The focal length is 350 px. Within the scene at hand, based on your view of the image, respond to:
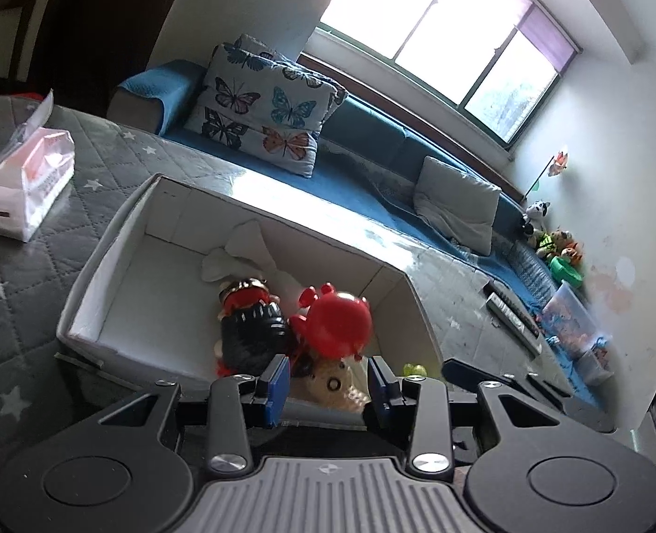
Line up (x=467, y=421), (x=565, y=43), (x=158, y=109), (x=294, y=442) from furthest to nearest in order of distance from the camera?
1. (x=565, y=43)
2. (x=158, y=109)
3. (x=294, y=442)
4. (x=467, y=421)

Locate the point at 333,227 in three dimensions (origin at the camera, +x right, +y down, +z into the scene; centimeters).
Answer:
(0.8, -5.8, 52.8)

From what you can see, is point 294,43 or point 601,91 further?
point 601,91

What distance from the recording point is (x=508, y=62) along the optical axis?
2296mm

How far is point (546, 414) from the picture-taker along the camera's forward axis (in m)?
0.071

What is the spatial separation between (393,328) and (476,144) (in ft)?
9.093

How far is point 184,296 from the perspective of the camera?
0.279 m

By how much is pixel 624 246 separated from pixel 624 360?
0.714 meters

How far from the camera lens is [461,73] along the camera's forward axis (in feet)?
7.798

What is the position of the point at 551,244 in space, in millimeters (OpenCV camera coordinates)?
(1546, -165, 2055)

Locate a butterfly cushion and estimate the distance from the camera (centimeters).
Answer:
(267, 110), 139.8 centimeters

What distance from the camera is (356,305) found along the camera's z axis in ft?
0.795

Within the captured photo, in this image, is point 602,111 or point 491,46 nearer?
point 602,111

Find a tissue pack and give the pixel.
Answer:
[19, 185]

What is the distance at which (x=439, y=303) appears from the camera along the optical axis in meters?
0.524

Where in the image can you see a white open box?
[108,260]

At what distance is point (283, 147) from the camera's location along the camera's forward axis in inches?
56.88

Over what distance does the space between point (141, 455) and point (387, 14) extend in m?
2.820

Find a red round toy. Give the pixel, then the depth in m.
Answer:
(339,323), 0.237 m

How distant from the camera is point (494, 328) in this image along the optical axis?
1.856 ft

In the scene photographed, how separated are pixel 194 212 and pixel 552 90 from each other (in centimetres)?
335.4
